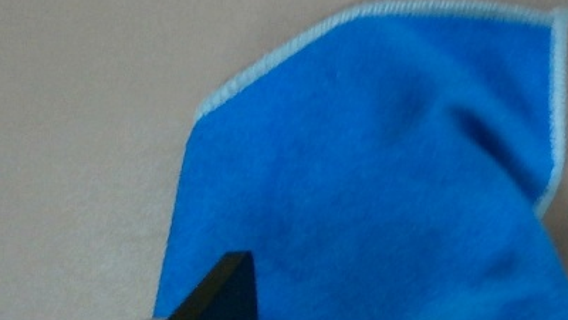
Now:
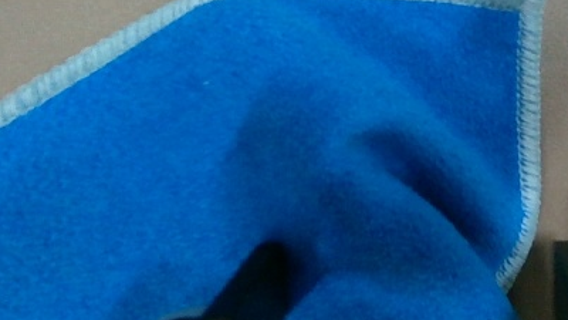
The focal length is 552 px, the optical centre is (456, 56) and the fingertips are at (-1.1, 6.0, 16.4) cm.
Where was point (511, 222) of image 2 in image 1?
[544, 170]
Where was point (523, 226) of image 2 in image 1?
[552, 174]
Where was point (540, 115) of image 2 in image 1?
[565, 97]
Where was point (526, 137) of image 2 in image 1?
[554, 113]
